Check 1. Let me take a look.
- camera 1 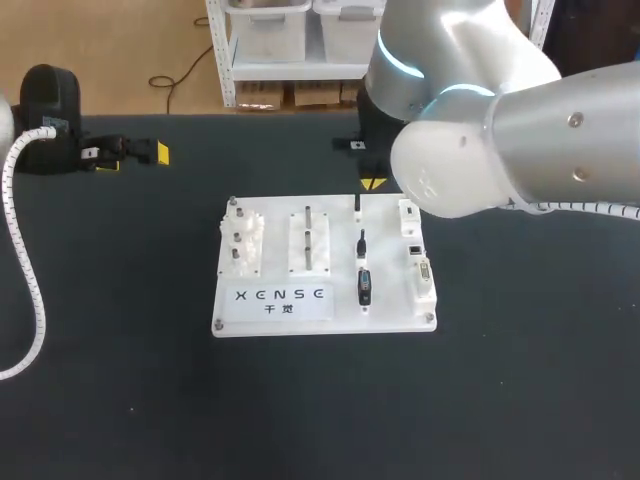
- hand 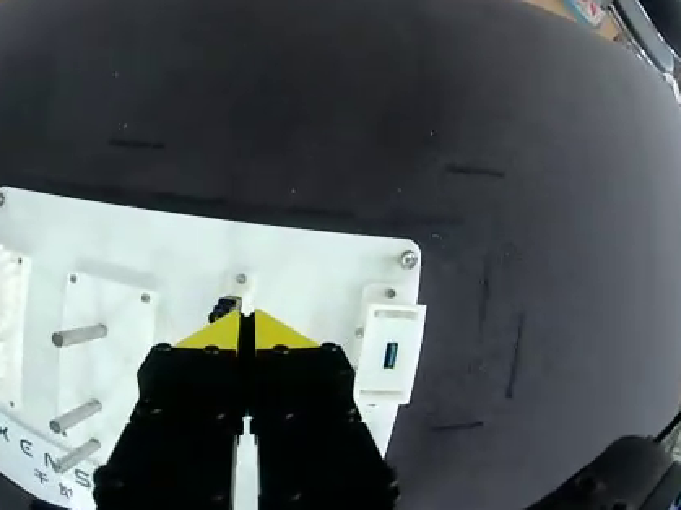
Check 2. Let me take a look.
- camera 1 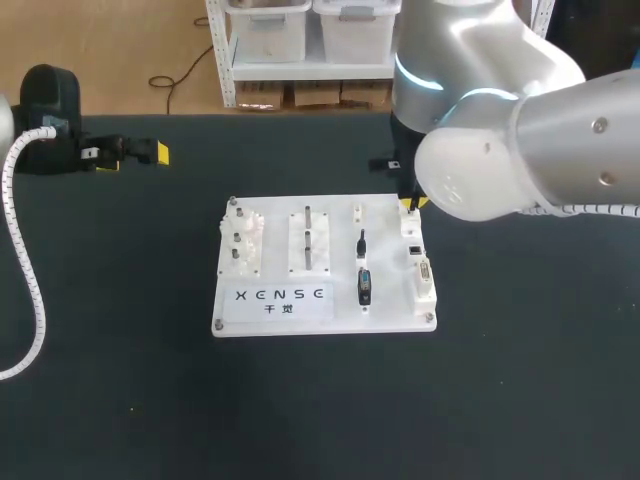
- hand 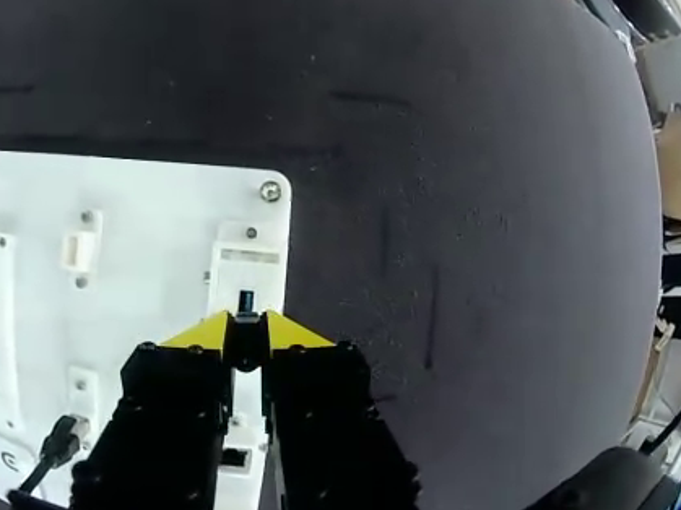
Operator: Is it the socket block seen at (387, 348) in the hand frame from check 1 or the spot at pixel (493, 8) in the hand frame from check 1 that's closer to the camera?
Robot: The nearer one is the socket block seen at (387, 348) in the hand frame from check 1.
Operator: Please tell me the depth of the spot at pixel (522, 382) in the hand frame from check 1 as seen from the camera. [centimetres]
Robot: The camera is 20.1 centimeters from the spot at pixel (522, 382) in the hand frame from check 1.
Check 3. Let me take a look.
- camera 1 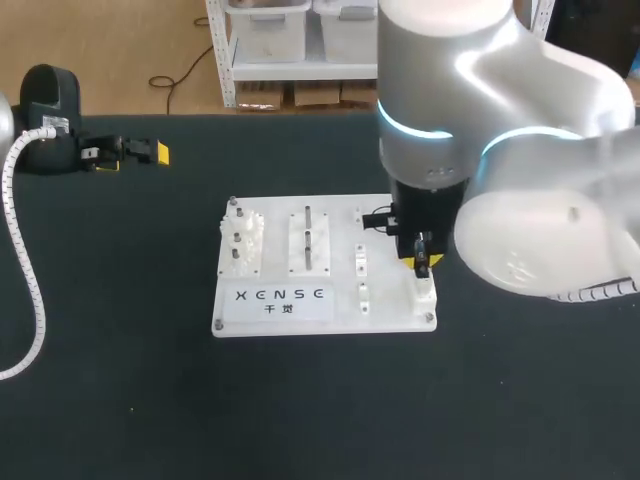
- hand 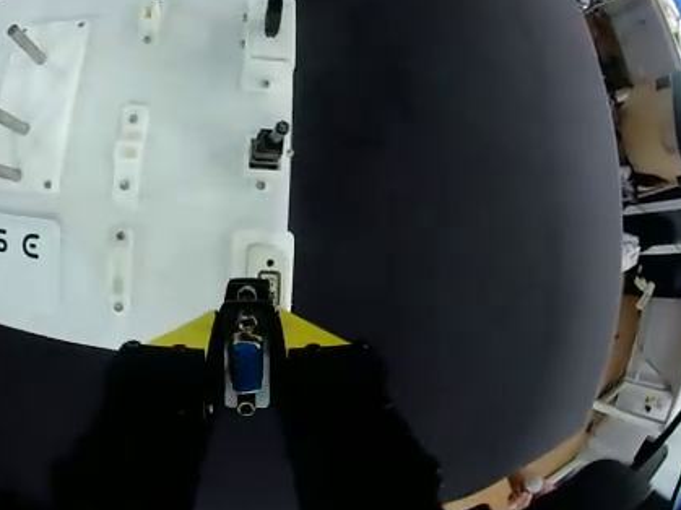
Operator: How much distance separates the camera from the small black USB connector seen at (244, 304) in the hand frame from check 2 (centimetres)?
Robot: Maybe 12.6 centimeters.
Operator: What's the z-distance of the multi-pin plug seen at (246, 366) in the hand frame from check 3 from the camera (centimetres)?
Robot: About 10.3 centimeters from the camera.
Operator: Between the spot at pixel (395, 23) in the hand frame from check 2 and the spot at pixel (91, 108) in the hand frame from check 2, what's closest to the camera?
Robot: The spot at pixel (91, 108) in the hand frame from check 2 is in front.
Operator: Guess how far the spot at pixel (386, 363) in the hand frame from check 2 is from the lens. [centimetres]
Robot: It's roughly 17.7 centimeters from the lens.
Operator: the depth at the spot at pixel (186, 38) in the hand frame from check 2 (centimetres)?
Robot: About 14.2 centimeters.
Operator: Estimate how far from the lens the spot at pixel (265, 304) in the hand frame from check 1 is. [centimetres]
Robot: The depth is 17.4 centimeters.
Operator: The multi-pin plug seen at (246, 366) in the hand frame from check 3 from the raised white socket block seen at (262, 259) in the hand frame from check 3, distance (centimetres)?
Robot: Approximately 4.7 centimeters.
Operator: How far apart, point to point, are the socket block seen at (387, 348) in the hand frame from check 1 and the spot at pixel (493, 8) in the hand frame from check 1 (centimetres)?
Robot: Straight line: 27.4 centimeters.
